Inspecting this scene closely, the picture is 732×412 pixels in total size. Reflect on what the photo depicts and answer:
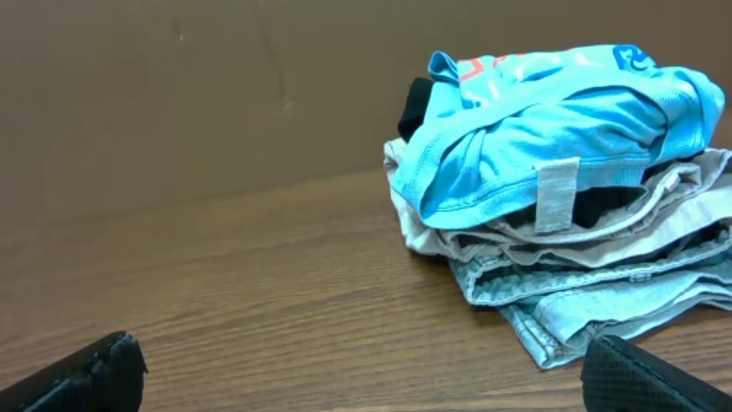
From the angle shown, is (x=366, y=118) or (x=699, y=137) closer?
(x=699, y=137)

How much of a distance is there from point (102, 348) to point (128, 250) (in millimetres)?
554

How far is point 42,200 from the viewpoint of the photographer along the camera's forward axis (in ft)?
2.221

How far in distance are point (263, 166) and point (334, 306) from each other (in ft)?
0.978

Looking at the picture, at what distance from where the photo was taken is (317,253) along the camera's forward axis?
483mm

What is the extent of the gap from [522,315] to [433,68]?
24.4 centimetres

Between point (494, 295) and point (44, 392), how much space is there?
0.305m

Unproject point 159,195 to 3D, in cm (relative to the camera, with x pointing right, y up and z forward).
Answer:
(-29.6, 1.6, 66.9)

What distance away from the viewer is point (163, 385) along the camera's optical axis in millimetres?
363

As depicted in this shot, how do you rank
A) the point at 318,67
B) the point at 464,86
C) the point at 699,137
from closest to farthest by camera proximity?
the point at 699,137 < the point at 464,86 < the point at 318,67

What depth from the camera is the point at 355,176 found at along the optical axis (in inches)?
24.88

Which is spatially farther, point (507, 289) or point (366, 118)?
point (366, 118)

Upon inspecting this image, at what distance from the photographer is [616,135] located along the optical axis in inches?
11.69

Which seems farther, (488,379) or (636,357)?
(488,379)

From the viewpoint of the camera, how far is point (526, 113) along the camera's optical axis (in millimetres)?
320

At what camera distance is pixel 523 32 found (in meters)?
0.543

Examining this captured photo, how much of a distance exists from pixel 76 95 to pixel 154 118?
0.329 ft

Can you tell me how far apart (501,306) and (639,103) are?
6.49 inches

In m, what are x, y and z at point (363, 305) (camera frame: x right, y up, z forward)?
(-0.002, -0.083, 0.397)

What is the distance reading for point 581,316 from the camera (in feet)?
0.978

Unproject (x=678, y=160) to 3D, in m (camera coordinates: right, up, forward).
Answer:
(0.213, 0.031, 0.319)

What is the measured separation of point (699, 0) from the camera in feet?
1.716

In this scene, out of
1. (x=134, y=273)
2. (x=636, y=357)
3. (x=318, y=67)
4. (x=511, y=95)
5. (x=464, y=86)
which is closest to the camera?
(x=636, y=357)
